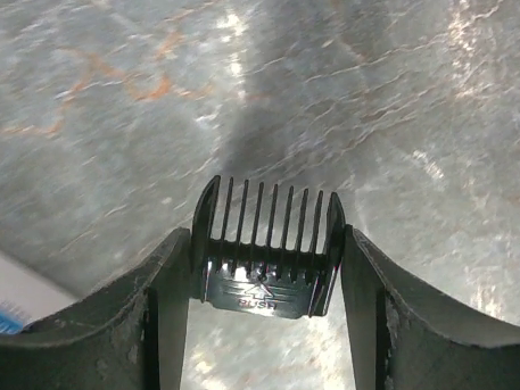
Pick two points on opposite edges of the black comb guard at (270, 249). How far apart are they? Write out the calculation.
Physical size ≈ 4.7 cm
Opposite edges: (193, 238), (340, 260)
Size in the image = √((340 - 193)² + (260 - 238)²) = 149 px
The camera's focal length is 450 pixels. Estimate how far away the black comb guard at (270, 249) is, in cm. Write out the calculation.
Distance from the camera = focal length × physical size / size in the image = 450 × 4.7 / 149 = 14.2 cm
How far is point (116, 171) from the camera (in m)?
0.175
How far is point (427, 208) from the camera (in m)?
0.162
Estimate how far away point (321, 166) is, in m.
0.161
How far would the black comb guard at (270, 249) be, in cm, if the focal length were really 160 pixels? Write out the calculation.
Distance from the camera = focal length × physical size / size in the image = 160 × 4.7 / 149 = 5.0 cm
